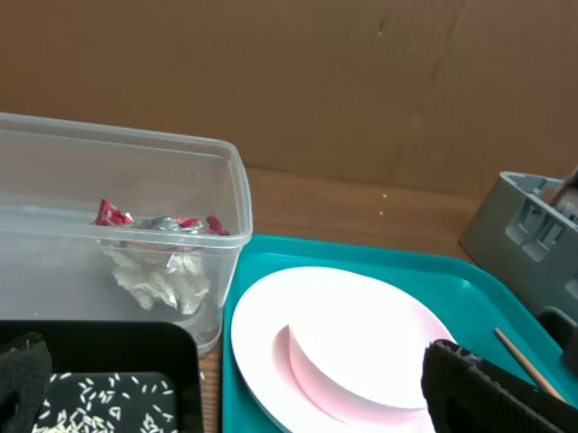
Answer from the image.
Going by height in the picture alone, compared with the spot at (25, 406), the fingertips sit higher.
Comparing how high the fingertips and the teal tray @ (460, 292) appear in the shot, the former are lower.
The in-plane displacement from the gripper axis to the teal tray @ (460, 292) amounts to 0.239 meters right and 0.185 meters down.
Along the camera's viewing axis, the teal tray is 0.419 meters out.
